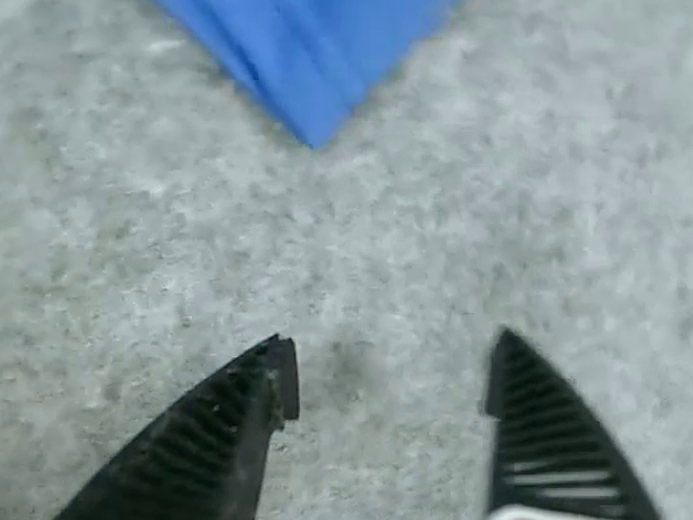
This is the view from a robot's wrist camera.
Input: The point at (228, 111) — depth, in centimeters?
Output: 14.1
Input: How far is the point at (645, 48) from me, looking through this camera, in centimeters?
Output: 15.1
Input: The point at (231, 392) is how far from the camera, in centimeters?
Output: 11.0
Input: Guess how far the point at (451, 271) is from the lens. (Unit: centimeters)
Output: 17.2
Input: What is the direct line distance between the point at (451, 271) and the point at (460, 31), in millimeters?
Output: 64
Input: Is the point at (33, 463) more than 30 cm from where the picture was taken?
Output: Nope
